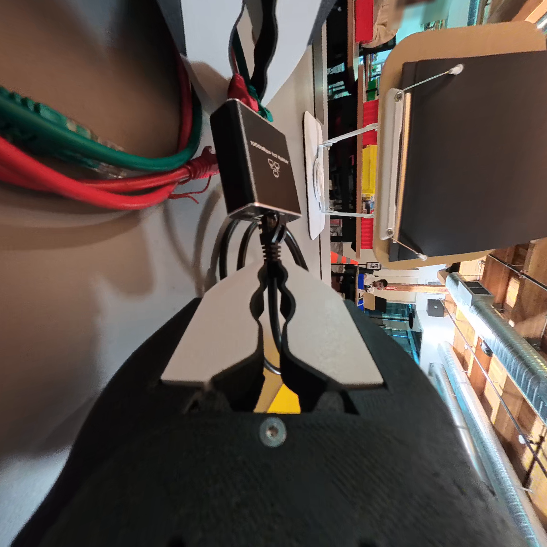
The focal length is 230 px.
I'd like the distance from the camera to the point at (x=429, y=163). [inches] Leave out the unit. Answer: 14.1
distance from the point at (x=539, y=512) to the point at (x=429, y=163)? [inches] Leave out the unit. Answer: 243.9
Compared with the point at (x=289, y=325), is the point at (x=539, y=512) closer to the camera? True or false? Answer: False.
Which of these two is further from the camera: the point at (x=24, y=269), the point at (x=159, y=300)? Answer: point at (x=159, y=300)
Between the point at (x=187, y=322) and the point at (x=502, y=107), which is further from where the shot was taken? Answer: point at (x=502, y=107)
